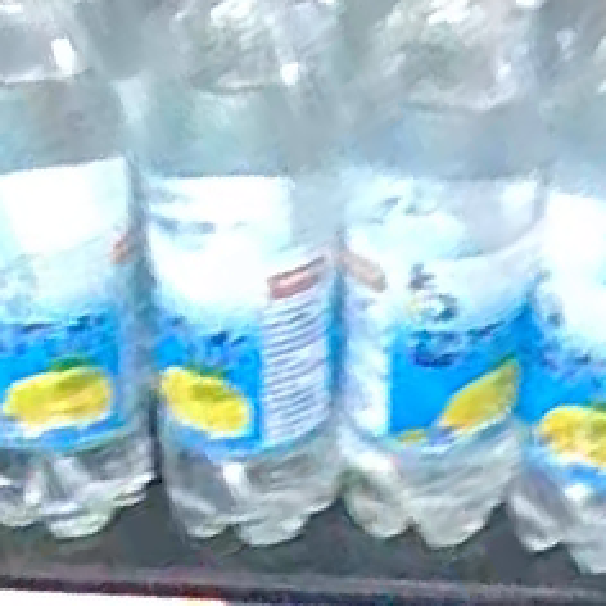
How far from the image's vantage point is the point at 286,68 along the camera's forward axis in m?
0.46

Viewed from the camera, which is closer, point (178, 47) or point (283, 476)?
point (178, 47)

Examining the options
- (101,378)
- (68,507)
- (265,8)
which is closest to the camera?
(265,8)

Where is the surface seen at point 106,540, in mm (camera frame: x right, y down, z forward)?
(-76, 91, 546)

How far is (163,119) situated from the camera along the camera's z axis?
0.48m

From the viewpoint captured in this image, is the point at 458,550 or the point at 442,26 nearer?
the point at 442,26

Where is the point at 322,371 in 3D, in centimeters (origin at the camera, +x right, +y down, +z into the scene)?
(0.7, 2.4, 50.1)

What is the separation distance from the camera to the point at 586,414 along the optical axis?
48.1 centimetres

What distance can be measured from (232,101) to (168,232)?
0.07 metres

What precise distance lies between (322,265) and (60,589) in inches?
6.22

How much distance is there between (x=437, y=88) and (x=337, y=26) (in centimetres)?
7.8

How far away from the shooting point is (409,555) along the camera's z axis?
0.54 metres

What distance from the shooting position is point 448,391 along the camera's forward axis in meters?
0.49

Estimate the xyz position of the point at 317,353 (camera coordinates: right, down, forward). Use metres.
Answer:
(0.005, 0.017, 0.493)

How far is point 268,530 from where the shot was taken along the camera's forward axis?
54.9 centimetres

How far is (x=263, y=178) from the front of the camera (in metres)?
0.52

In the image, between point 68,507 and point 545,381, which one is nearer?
point 545,381

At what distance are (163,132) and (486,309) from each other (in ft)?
0.40

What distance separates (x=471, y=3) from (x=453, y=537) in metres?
0.20

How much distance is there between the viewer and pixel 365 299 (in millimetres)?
480

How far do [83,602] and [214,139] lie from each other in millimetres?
172

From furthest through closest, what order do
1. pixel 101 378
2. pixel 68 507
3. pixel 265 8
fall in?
1. pixel 68 507
2. pixel 101 378
3. pixel 265 8

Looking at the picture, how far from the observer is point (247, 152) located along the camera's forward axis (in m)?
0.50
